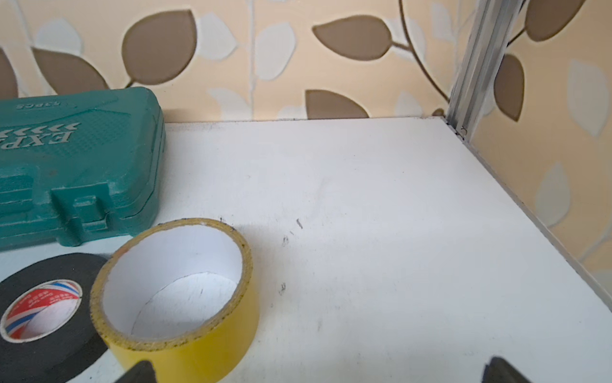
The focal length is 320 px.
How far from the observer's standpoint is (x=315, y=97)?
0.480 m

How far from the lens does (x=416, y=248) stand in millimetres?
290

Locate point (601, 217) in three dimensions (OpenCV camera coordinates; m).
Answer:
(0.261, 0.021, 0.278)

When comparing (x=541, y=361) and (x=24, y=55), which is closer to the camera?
(x=541, y=361)

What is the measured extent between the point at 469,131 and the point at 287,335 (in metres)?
0.399

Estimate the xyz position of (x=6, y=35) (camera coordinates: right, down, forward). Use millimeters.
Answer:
(-355, -172, 394)

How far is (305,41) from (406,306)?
0.342 meters

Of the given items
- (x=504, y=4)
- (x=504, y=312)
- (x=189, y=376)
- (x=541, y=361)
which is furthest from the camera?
(x=504, y=4)

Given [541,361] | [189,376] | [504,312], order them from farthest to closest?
[504,312] > [541,361] > [189,376]

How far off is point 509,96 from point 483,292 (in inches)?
10.28

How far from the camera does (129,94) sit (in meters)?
0.368

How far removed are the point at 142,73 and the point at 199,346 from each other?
0.387 meters

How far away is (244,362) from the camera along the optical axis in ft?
0.687

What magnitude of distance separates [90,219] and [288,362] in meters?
0.184

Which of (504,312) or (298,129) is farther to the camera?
(298,129)

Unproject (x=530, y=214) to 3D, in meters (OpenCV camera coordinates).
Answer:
(0.252, 0.024, 0.356)

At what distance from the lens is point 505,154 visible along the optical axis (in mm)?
402

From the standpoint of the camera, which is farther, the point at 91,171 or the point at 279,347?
the point at 91,171

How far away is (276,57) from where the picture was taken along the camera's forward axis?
0.447m

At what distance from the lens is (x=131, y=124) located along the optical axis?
1.034ft

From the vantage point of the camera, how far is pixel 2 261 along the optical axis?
0.886 feet

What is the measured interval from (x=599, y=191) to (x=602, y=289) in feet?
0.260

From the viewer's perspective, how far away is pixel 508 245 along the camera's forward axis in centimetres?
29.6
